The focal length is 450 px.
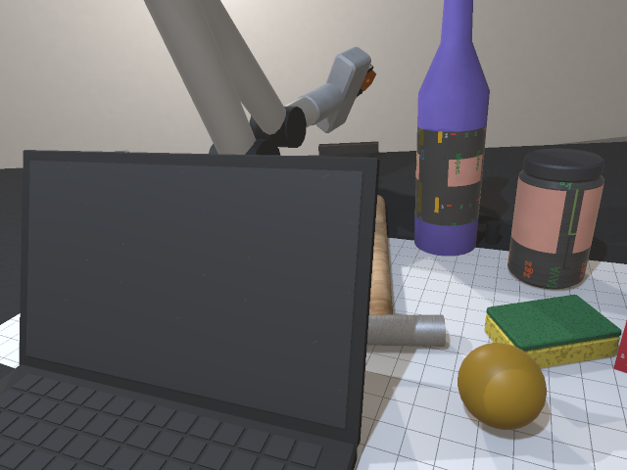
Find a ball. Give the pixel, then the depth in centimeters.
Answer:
[502, 386], 28.4 centimeters

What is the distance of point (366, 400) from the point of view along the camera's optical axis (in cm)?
34.3

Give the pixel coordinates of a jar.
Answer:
[554, 216]

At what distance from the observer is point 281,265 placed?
30.5 centimetres

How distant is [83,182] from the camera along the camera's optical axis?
0.36m

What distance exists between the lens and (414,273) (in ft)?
1.67

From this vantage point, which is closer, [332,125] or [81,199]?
[81,199]

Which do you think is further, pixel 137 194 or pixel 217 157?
pixel 137 194

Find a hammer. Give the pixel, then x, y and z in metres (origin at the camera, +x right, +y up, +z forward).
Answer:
(381, 306), at (0.062, -0.066, 0.410)

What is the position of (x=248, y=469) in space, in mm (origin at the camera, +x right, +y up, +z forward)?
(-41, -147, 281)

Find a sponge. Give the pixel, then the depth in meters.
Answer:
[554,330], 0.361 meters

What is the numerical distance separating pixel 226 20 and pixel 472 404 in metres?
0.43

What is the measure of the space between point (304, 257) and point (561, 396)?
0.724 feet

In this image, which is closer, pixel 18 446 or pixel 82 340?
pixel 18 446

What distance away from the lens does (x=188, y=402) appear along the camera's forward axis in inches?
13.23

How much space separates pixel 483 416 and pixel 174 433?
8.26 inches

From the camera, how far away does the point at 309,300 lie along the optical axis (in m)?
0.30

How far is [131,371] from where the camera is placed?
0.35 metres

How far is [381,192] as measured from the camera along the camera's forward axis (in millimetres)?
762

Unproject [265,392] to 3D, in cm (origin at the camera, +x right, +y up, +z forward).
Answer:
(-3.3, -11.0, 31.3)

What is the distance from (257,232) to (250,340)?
76 mm
